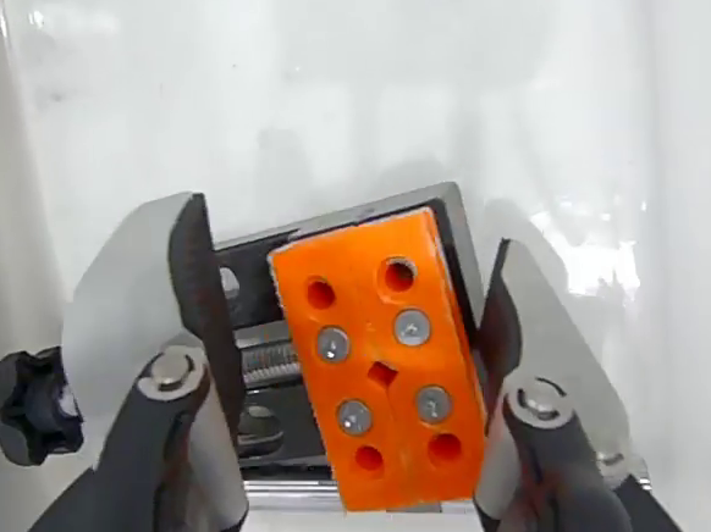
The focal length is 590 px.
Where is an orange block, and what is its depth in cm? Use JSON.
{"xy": [375, 359], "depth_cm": 11.1}
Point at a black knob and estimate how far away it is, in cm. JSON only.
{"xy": [27, 416], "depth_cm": 14.1}
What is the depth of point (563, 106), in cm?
13.8
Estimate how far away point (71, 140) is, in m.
0.171
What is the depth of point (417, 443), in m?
0.113
